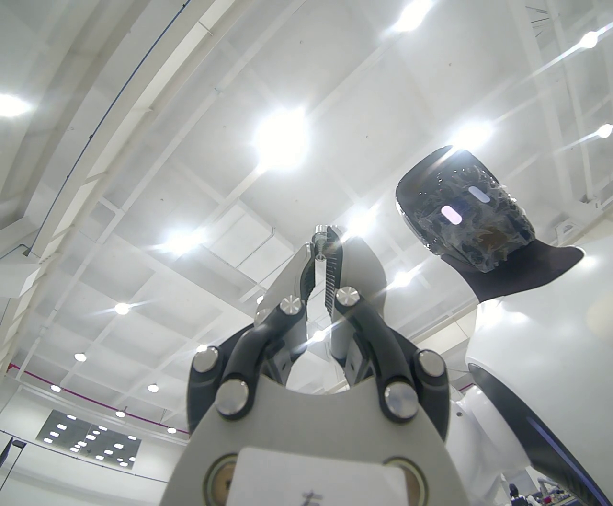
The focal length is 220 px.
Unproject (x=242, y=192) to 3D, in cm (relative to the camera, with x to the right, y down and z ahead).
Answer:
(-108.7, -57.6, 280.2)

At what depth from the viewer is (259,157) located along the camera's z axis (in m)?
2.65

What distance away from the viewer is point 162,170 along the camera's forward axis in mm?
2647

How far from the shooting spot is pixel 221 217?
2.93m

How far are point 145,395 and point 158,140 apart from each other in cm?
521.0

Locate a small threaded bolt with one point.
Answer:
(321, 240)

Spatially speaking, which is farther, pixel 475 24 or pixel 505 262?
pixel 475 24

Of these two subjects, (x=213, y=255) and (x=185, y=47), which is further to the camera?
(x=213, y=255)

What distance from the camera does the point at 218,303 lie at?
11.523 feet

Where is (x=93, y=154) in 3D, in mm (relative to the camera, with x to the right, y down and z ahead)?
(-2463, -875, 2274)

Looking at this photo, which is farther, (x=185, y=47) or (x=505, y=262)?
(x=185, y=47)

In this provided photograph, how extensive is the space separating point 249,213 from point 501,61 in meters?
3.40

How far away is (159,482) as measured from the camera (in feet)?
15.54

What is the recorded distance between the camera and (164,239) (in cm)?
304.6

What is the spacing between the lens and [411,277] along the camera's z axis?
3.54 meters

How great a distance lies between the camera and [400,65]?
2.30 metres

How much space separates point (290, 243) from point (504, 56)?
3.31m

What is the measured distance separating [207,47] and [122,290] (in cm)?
359.6
